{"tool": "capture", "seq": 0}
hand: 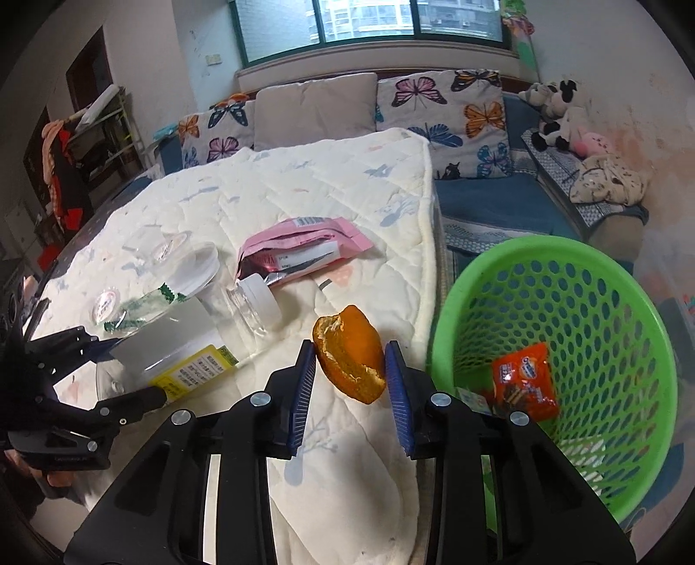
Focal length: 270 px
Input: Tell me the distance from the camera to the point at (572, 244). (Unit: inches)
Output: 7.7 in.
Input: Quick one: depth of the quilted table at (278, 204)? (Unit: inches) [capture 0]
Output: 13.2 in.
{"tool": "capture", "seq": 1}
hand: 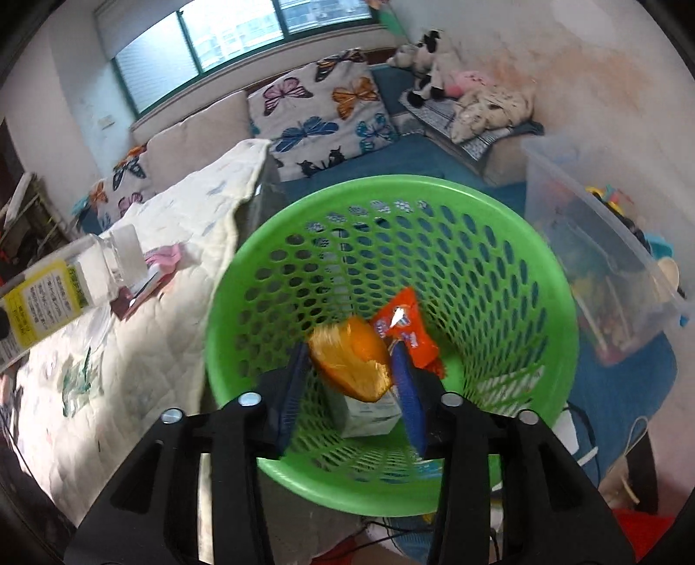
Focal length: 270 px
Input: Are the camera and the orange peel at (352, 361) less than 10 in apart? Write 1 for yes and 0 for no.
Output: 1
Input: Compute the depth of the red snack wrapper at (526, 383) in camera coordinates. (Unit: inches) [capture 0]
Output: 10.8 in.
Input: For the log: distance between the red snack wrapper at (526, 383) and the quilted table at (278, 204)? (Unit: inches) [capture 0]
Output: 15.8 in.
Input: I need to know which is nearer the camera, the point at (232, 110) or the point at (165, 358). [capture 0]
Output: The point at (165, 358).
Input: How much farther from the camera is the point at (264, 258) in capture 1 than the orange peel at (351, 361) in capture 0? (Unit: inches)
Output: 4.3 in.
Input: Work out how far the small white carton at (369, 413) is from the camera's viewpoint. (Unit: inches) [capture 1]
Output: 10.4 in.
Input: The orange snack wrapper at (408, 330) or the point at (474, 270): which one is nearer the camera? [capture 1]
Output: The point at (474, 270).
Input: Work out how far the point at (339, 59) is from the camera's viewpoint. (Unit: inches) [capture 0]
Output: 53.6 in.
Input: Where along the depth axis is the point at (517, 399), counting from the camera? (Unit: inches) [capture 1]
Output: 5.8 in.
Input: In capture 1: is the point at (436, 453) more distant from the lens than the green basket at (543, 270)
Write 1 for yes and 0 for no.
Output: 0
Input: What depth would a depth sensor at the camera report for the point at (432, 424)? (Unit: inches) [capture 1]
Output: 2.7 in.
